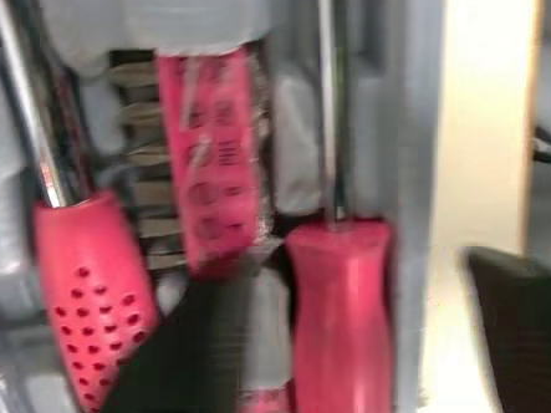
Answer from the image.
[request] In this photo, does the spot at (x=83, y=4) lie less than 4 centimetres from the point the shot was taken from? Reply YES or NO.
[reply] NO
[request] what is distance of the spot at (x=11, y=102) to the camera
Use cm.
[reply] 9.1
[request] For the log: distance between the spot at (x=25, y=291) and the spot at (x=325, y=98) (cm)?
[reply] 7.6
[request] What's the distance to the spot at (x=25, y=291) from the camera position (cm)?
[reply] 10.9
[request] What is the distance between the camera and the spot at (x=66, y=239) (cm)?
[reply] 9.8
[request] Length of the straight line joining the spot at (x=273, y=69) and the spot at (x=83, y=4) (cm)?
[reply] 3.3
[request] Quick one: depth of the spot at (x=273, y=69) (cm)?
[reply] 9.4
